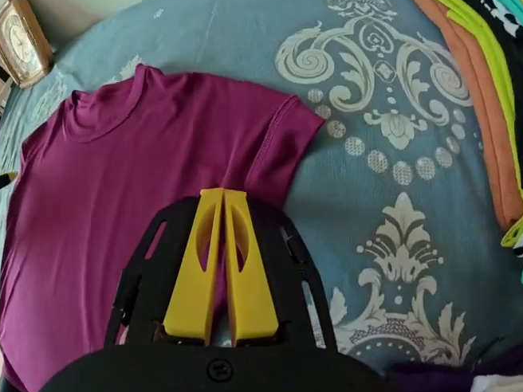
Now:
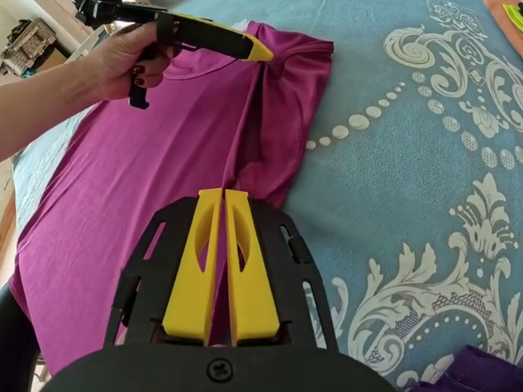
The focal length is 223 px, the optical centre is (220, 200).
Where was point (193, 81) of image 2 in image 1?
[96, 143]
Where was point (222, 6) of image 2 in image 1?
[116, 40]
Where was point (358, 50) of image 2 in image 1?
[248, 75]
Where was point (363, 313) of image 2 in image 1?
hidden
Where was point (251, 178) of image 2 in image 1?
hidden
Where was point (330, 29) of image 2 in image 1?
[219, 53]
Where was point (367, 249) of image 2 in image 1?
hidden
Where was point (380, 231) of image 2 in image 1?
hidden
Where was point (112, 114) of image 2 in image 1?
[36, 186]
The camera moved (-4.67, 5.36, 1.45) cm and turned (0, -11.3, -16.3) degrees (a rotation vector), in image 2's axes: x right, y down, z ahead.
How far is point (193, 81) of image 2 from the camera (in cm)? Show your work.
Same point in image 1: (96, 143)
Lens distortion: too large to triangulate
Depth ~ 29.6 cm
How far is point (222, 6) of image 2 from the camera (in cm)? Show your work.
Same point in image 1: (116, 40)
Lens distortion: too large to triangulate
Depth ~ 38.3 cm
